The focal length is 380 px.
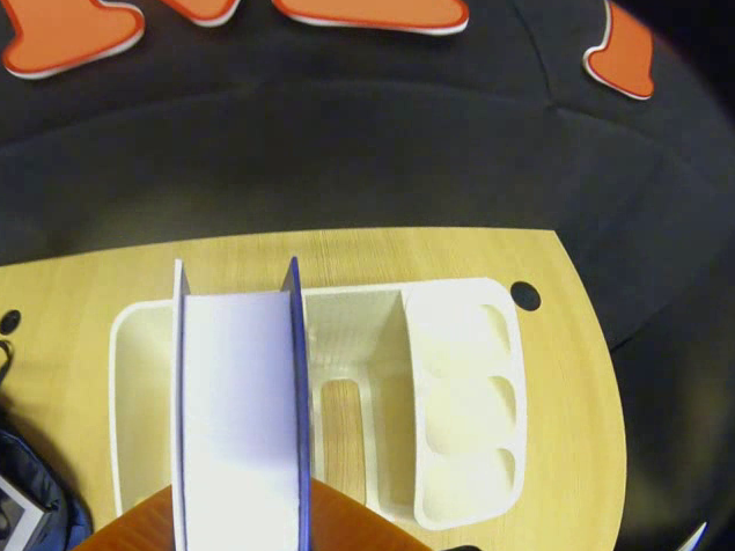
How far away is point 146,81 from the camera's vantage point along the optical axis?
0.240 m

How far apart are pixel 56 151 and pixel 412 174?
0.408 metres

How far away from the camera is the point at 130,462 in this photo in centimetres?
23.9

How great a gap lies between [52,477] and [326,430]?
35.6 centimetres

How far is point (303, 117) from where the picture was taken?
331mm

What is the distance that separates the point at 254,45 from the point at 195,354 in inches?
10.99

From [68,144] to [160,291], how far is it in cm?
29.5

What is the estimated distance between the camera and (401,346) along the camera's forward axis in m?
0.325

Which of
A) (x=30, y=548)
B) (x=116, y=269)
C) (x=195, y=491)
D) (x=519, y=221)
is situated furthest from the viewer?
(x=519, y=221)

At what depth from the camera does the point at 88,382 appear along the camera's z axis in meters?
0.385

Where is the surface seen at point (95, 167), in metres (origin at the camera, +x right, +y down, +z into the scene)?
(-0.283, -0.152, 0.314)

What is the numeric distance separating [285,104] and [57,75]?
8.30 inches

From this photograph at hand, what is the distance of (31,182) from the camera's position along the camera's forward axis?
0.966 ft

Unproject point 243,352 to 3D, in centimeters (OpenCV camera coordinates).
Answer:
(-3.9, 2.8, 11.2)

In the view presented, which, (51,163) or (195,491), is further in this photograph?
(51,163)

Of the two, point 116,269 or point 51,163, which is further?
point 116,269

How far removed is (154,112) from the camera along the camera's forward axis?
27.7 centimetres

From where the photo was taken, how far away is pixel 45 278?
478mm

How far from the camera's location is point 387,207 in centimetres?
51.9

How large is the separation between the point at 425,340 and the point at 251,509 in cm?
23.6

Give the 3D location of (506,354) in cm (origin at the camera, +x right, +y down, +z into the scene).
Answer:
(12.7, 7.1, 30.5)

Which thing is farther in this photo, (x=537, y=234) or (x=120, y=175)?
(x=537, y=234)

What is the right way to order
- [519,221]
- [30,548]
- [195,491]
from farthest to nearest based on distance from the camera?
[519,221] > [30,548] > [195,491]
